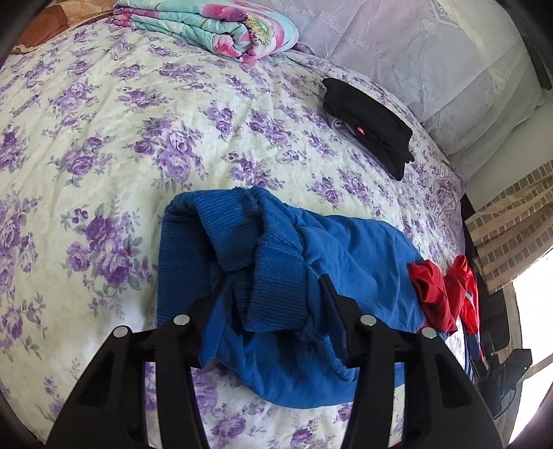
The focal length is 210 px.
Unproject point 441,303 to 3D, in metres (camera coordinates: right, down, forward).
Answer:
(0.244, 0.111, 0.226)

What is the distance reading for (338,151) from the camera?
0.35 m

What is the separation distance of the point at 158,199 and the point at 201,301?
0.08 metres

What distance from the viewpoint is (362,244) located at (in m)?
0.20

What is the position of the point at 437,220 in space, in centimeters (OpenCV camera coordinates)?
(60.9, -2.7, 62.5)

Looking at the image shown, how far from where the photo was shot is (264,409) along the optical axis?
10.6cm

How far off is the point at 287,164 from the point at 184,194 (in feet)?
0.52

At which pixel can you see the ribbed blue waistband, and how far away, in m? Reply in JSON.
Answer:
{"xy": [242, 242], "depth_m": 0.112}

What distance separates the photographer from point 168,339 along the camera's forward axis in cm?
6.1

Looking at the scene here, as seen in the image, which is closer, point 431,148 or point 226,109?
point 226,109

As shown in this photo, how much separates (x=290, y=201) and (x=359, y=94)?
43.4 cm

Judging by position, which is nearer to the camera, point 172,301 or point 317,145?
point 172,301

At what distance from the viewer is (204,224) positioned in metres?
0.11

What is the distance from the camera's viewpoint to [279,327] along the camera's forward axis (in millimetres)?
97

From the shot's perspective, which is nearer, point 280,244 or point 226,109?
point 280,244

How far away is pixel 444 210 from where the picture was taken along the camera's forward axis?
2.214ft

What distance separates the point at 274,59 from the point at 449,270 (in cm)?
78.4

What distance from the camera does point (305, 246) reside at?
12.6cm
